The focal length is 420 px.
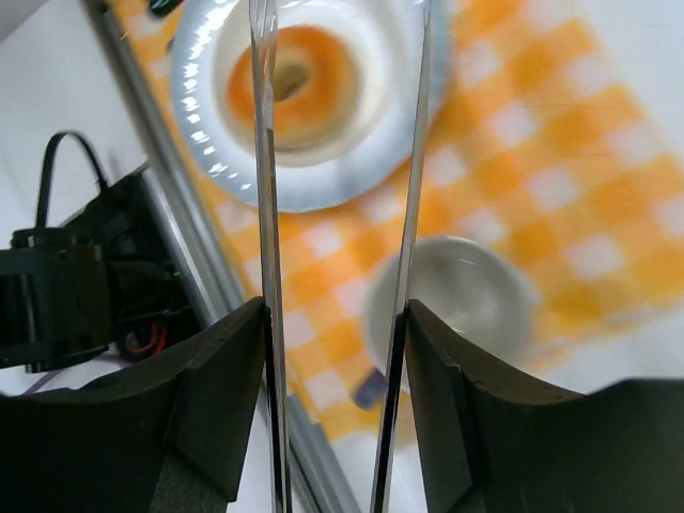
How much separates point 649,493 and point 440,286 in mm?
261

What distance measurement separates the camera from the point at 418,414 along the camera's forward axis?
0.387ft

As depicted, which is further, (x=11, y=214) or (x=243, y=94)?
(x=11, y=214)

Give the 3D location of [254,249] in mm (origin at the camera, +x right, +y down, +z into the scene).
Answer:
(-75, -3, 328)

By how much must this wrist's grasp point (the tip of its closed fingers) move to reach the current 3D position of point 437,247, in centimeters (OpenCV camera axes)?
(6.5, -2.3, 14.2)

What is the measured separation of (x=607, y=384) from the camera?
27.6cm

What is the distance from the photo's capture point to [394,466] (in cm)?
31.4

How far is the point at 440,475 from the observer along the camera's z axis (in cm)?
8.9

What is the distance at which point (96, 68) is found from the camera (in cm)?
38.1

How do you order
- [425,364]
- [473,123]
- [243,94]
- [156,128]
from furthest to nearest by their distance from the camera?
1. [156,128]
2. [243,94]
3. [473,123]
4. [425,364]

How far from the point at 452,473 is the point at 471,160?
24.4 cm

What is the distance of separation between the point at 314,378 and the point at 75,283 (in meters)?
0.17

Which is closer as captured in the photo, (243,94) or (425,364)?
(425,364)

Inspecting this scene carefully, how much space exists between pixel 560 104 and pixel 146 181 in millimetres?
330

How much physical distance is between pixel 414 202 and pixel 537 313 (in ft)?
0.36

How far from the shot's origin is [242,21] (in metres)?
0.32

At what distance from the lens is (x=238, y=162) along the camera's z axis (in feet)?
1.02

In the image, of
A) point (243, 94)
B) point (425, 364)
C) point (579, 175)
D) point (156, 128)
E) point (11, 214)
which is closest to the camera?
point (425, 364)

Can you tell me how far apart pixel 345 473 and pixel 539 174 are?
25.8cm

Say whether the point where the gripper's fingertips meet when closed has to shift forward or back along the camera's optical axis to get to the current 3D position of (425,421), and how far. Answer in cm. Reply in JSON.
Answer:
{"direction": "back", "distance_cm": 4.3}

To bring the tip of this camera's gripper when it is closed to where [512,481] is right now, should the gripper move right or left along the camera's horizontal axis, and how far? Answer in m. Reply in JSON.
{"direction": "right", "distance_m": 0.028}

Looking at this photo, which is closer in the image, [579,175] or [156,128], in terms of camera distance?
[579,175]

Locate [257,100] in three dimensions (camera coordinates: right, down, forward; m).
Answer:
(-0.070, -0.112, 0.308)

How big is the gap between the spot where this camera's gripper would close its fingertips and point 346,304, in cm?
16.8

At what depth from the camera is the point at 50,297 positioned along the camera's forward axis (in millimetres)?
240

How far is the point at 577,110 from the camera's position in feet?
0.85

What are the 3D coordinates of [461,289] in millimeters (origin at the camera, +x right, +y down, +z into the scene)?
(74, 24, 285)
